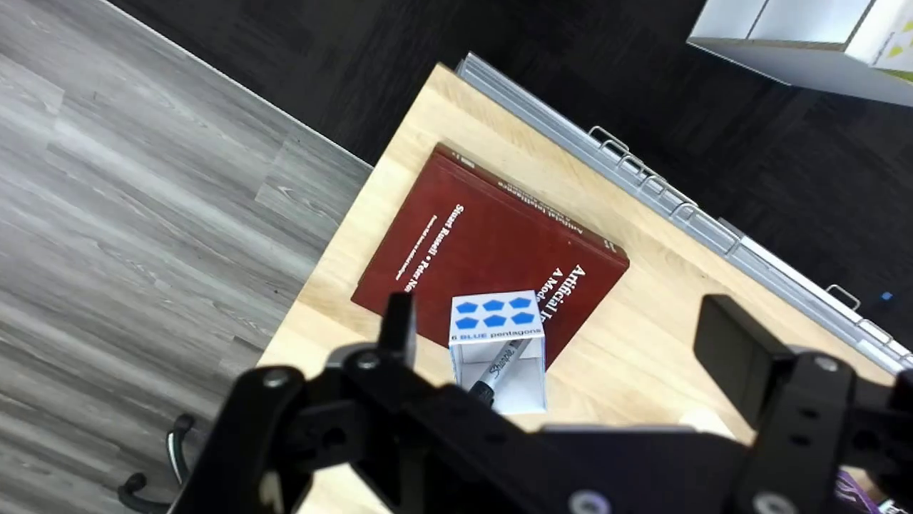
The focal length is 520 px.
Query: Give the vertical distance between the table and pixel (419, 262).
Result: Around 0.036 m.
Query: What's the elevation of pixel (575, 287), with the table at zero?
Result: Around 0.038 m.
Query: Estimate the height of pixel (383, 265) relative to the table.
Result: Around 0.036 m.
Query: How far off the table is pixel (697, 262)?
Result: Around 0.000 m.
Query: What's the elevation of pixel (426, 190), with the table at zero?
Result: Around 0.037 m.
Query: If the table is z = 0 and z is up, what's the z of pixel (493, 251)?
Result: Around 0.038 m.
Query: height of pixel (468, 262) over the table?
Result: Around 0.037 m.
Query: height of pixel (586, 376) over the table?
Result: Around 0.000 m.
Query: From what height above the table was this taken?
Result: Around 0.552 m.
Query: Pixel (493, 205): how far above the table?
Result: Around 0.039 m.
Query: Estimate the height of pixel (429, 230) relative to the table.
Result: Around 0.037 m.
